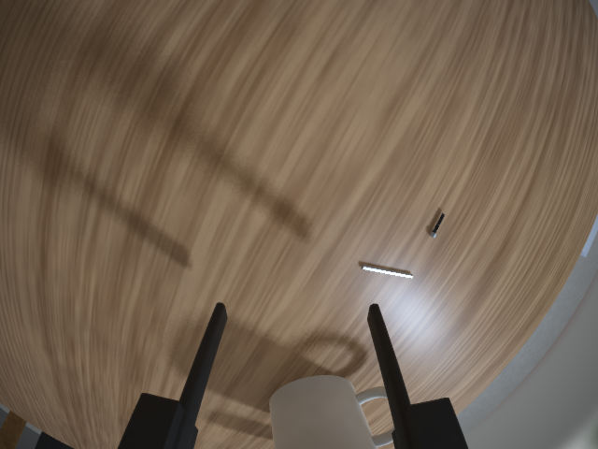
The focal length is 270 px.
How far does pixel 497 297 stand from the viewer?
199mm

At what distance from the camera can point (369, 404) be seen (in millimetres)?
221

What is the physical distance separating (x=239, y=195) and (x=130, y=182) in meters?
0.060

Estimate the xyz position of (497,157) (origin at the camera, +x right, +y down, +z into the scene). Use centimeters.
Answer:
(14.0, -4.7, 14.7)

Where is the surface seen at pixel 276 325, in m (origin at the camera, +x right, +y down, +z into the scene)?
(-0.015, 0.066, 0.163)

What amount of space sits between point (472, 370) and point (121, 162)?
0.393 metres

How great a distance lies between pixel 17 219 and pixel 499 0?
37.7cm

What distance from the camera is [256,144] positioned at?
0.124 metres

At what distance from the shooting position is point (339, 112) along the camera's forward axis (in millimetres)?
124

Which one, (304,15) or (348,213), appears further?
(348,213)

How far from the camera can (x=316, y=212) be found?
0.141 m

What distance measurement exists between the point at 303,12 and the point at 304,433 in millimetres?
249

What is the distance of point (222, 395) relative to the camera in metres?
0.183

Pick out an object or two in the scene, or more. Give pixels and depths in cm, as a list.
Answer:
- bolt (434, 230): 15.4 cm
- mug (323, 415): 15.2 cm

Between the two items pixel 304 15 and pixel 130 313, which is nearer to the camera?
pixel 304 15

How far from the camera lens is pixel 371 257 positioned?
0.512ft

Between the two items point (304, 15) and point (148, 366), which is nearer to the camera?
point (304, 15)

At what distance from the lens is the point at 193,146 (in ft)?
0.390
